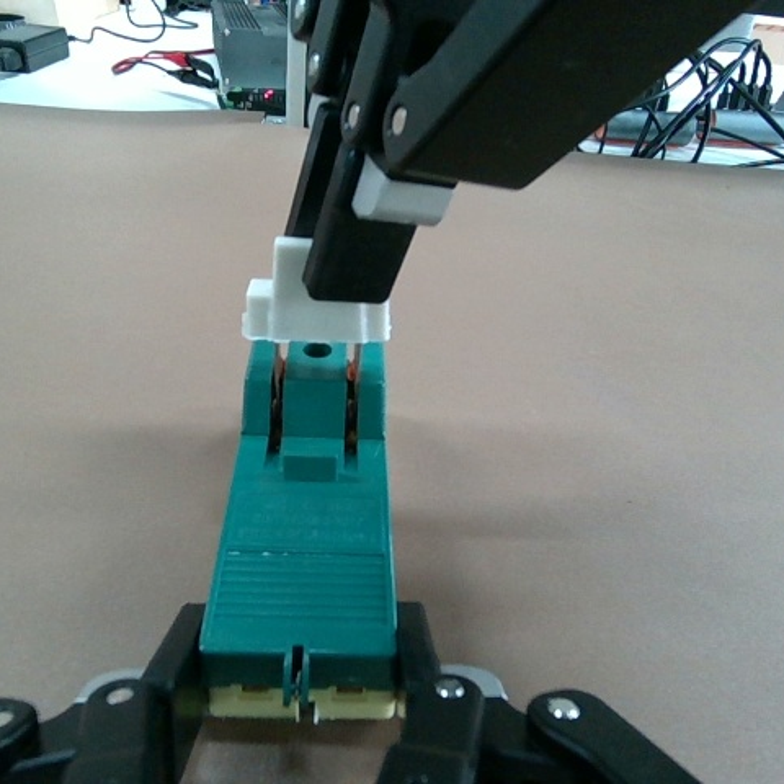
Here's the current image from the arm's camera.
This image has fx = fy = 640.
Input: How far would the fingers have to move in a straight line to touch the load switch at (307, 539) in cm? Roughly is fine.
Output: 3 centimeters.
